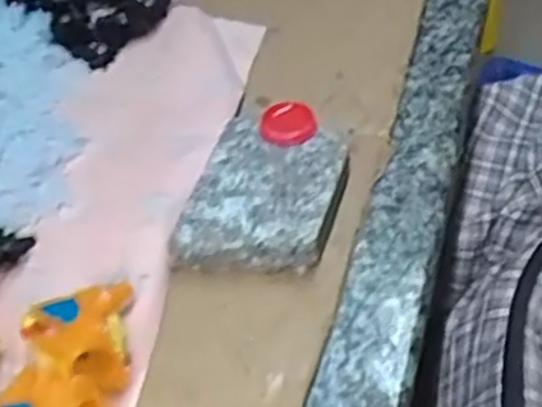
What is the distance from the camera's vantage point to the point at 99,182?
1.159ft

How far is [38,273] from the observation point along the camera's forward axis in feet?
1.058

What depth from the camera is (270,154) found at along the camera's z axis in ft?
1.092

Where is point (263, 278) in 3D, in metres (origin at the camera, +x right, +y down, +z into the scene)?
(-0.003, 0.031, 0.311)

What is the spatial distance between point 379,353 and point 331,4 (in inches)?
9.49

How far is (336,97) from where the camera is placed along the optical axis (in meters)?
0.385

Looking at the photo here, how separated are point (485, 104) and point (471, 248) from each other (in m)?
0.102

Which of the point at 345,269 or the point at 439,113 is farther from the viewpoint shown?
the point at 439,113

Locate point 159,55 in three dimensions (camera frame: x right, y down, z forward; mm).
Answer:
(-62, -82, 409)

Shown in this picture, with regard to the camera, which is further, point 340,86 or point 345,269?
point 340,86

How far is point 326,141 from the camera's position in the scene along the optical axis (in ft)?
1.122

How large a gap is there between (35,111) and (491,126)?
286 mm

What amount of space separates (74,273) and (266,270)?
0.085 meters

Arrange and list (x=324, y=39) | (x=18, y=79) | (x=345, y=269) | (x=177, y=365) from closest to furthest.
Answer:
(x=177, y=365) < (x=345, y=269) < (x=18, y=79) < (x=324, y=39)

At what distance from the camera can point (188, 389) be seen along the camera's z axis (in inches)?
10.93

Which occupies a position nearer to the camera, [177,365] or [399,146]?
[177,365]

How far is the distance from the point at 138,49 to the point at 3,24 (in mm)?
79

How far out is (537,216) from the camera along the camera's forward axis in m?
0.431

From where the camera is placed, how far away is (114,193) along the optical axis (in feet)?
1.133

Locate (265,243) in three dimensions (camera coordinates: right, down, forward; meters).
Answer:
(-0.002, 0.016, 0.303)

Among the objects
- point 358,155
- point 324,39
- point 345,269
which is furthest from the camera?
point 324,39

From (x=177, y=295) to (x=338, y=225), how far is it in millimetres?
79

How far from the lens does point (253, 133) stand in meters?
0.342
